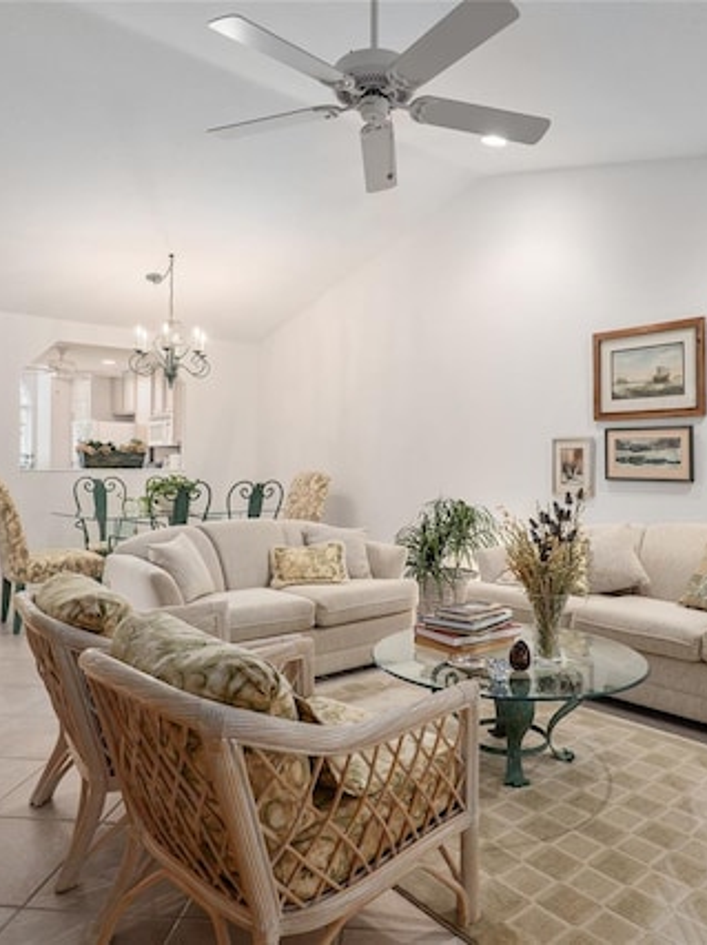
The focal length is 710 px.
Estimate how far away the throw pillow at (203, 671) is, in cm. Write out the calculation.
Edges: (113, 633), (298, 717)
Actual size ≈ 43.8 cm
Apparent size = √((298 - 113)² + (717 - 633)²) = 203 px
Depth = focal length · actual size / apparent size = 710 · 43.8 / 203 = 153.2 cm
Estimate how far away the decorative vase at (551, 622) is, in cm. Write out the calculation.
Edges: (546, 593), (555, 658)
Actual size ≈ 26.6 cm
Apparent size = √((555 - 546)² + (658 - 593)²) = 66 px
Depth = focal length · actual size / apparent size = 710 · 26.6 / 66 = 286.2 cm
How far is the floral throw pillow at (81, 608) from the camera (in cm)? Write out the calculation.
Edges: (36, 584), (120, 623)
Actual size ≈ 27.1 cm
Apparent size = √((120 - 36)² + (623 - 584)²) = 93 px
Depth = focal length · actual size / apparent size = 710 · 27.1 / 93 = 206.9 cm
